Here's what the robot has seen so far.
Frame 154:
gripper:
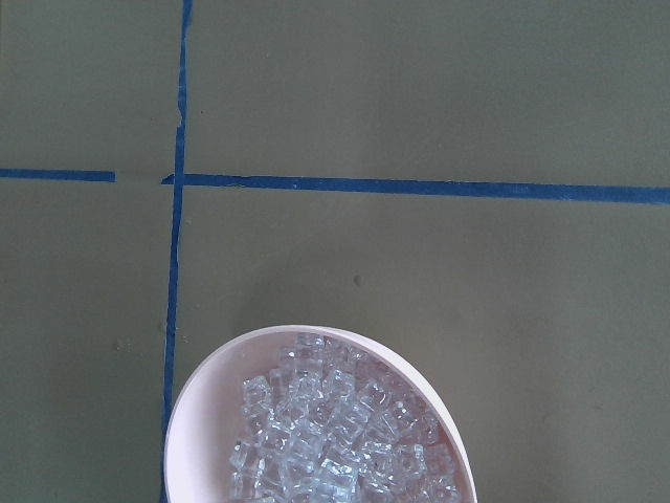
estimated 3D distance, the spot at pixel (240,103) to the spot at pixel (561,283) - 11.2 inches
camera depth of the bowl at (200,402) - 13.2 inches
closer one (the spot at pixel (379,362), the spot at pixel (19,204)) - The spot at pixel (379,362)
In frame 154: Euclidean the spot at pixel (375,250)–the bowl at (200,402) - 6.5 inches
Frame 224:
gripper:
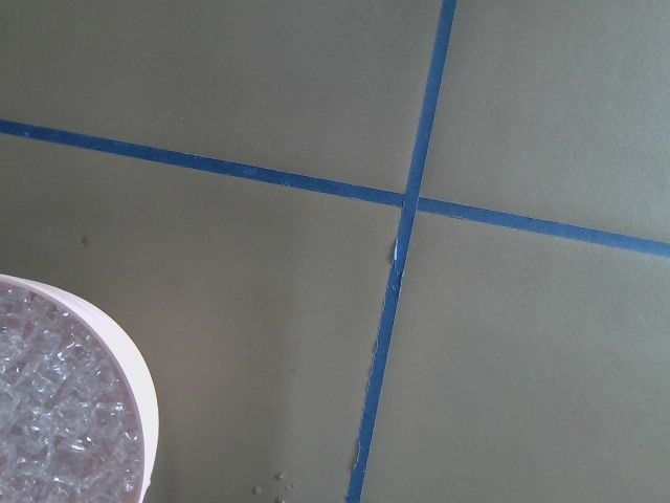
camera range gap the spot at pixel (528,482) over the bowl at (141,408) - 3.4 inches
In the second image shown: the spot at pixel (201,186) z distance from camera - 14.2 inches
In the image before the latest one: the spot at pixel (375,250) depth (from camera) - 14.5 inches
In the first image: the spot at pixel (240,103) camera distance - 15.9 inches
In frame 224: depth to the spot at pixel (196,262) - 14.2 inches
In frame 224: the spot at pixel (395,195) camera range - 14.2 inches
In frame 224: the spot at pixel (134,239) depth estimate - 14.2 inches
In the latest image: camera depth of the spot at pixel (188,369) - 14.3 inches
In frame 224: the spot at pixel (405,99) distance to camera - 14.1 inches
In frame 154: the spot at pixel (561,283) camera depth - 12.7 inches
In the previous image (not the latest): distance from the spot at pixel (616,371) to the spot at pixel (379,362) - 6.0 inches
